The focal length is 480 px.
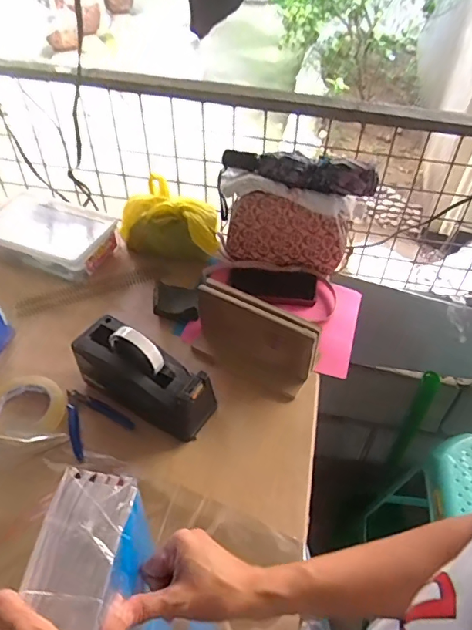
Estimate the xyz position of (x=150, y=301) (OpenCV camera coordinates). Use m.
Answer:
(-0.155, -0.023, 0.872)

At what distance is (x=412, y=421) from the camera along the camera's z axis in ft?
4.499

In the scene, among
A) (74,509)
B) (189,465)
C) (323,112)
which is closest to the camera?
(74,509)

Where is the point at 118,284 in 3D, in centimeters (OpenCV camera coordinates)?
(-23.4, -6.0, 96.4)

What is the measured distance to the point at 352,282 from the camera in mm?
1086

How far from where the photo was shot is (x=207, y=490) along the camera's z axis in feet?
2.036

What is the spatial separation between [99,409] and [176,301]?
9.44 inches

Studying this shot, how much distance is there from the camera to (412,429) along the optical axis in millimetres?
1442

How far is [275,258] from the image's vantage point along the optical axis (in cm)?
95.7

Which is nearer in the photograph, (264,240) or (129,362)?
(129,362)

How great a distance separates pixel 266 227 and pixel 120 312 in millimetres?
315

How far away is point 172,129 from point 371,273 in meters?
0.528

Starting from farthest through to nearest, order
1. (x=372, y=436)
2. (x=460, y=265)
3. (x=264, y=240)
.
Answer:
(x=372, y=436) > (x=460, y=265) > (x=264, y=240)

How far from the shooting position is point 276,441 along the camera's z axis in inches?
27.51

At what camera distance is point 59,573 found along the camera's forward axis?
319mm

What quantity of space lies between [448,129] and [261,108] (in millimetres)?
329

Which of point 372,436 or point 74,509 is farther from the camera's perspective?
point 372,436

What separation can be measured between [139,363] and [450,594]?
507 millimetres

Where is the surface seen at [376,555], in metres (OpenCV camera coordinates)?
(0.121, 0.207, 0.395)

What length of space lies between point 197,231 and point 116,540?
67.1 cm

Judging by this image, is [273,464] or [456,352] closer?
[273,464]

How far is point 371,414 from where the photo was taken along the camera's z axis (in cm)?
137.0

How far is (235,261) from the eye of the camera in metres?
0.974
